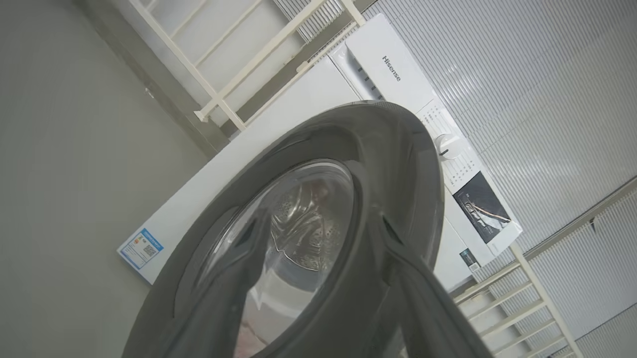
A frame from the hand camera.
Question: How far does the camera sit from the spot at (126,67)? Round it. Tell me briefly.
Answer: It's about 1.06 meters away.

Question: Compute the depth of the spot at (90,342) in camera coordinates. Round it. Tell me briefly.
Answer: About 0.46 meters from the camera.

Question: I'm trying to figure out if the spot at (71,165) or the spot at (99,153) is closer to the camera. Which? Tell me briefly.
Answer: It looks like the spot at (71,165) is nearer.

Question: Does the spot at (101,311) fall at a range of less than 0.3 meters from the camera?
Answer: no

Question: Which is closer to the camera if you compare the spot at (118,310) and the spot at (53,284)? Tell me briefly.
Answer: Should be the spot at (53,284).

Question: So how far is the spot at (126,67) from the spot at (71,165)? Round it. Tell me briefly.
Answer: Roughly 0.68 meters.

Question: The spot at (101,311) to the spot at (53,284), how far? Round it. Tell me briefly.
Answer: Estimated: 0.11 meters.

